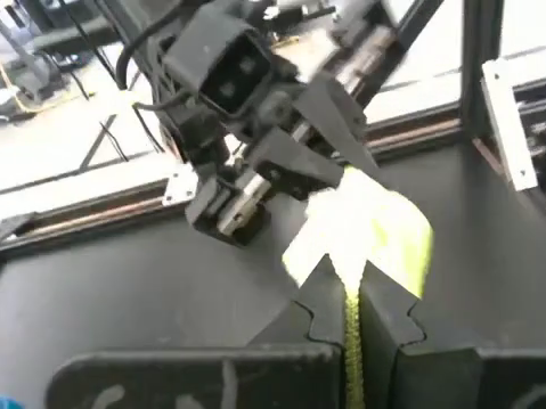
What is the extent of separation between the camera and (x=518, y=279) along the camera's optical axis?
0.31 metres

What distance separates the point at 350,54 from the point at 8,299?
537mm

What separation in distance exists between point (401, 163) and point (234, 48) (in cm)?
32.6

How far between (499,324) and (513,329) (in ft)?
0.04

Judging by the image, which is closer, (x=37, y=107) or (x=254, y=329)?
(x=254, y=329)

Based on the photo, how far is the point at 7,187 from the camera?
9.610 feet

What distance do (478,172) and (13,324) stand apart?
594 millimetres

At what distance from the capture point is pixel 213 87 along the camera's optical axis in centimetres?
21.0

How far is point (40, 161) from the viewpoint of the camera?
3.10 metres

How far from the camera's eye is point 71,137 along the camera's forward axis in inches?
129.25

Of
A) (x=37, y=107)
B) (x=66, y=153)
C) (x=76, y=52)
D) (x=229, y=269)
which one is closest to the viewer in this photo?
(x=229, y=269)

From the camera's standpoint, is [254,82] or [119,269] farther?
[119,269]

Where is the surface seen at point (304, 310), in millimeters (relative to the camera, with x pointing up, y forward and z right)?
(-20, 70, 6)

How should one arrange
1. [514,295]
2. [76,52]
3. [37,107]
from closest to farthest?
[514,295]
[76,52]
[37,107]

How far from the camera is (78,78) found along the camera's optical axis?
14.434 feet

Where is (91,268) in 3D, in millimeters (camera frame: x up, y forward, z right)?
(-85, 513, -238)

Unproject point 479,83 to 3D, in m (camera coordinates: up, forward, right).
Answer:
(0.147, 0.423, 0.250)

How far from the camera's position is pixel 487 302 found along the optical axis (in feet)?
1.00

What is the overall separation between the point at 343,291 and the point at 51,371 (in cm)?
44.1

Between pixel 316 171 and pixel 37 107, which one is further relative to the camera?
pixel 37 107

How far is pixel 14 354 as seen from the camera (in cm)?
44.4

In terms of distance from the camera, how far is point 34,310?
0.49 meters

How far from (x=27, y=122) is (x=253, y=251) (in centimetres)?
422.0
